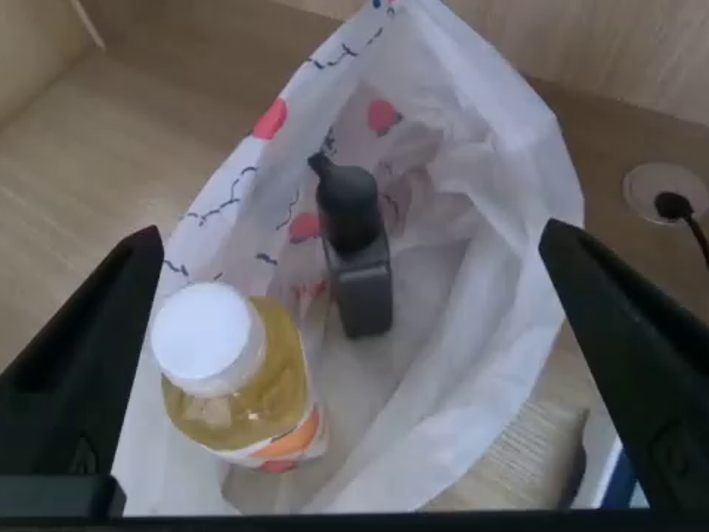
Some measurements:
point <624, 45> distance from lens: 39 cm
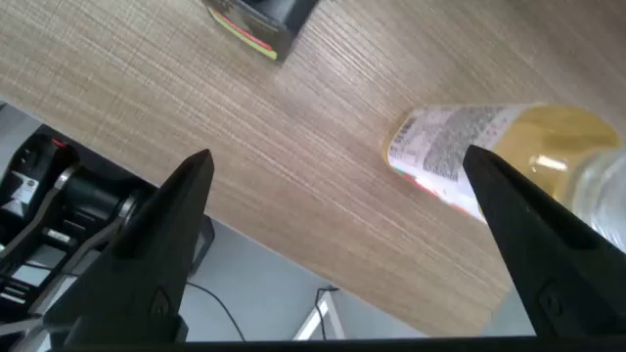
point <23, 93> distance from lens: 22 cm
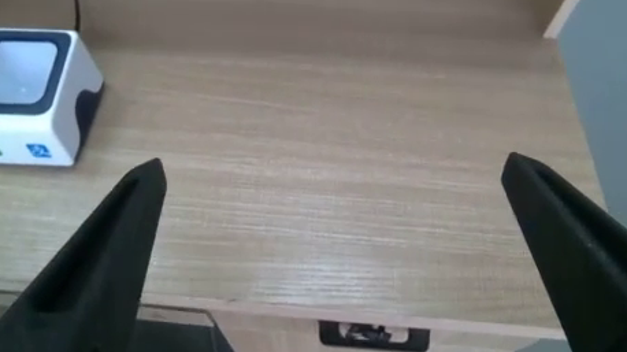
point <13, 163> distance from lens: 40 cm
